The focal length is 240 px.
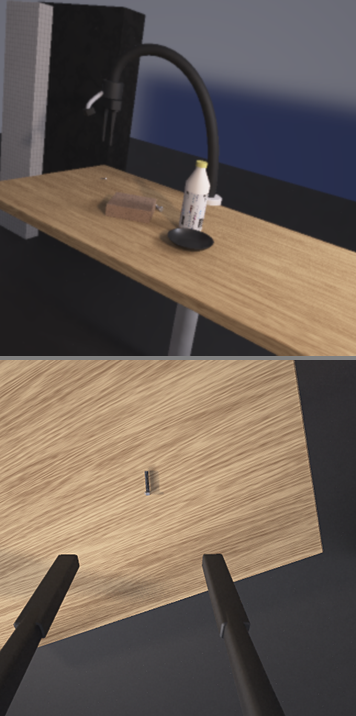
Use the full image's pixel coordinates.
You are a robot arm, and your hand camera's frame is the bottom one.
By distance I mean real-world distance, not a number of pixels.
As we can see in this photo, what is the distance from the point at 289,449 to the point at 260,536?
0.094m

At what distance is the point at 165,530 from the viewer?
0.890 feet

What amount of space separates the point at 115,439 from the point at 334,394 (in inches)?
42.02

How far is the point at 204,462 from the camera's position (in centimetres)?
23.8

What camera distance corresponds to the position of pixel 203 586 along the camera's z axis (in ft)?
1.034

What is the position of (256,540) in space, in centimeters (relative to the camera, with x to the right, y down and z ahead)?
(8.9, 0.3, 28.6)

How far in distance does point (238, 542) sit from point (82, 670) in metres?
1.855

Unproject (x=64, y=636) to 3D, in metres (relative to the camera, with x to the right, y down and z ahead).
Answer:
(-0.168, 0.145, 0.346)

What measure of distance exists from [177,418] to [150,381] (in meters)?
0.036

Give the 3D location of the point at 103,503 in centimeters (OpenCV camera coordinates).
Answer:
(-7.8, -3.6, 25.0)

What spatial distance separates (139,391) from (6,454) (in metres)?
0.138

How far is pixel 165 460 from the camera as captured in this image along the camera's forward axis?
0.234m

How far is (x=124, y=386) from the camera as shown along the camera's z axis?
0.201 meters

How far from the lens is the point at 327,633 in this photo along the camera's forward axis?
163.3 cm

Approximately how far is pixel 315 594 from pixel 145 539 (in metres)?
1.473

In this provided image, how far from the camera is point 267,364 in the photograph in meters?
0.204

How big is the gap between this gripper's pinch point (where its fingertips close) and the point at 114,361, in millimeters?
174

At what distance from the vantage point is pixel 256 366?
204mm

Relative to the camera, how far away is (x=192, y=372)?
0.660 feet
